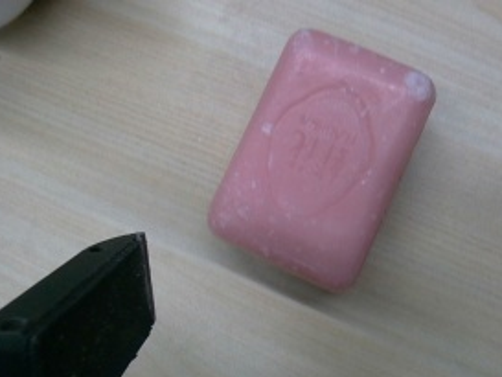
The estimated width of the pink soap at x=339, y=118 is 52 millimeters.
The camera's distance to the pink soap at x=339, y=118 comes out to 127 millimeters.
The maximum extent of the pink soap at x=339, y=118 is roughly 75 millimeters.
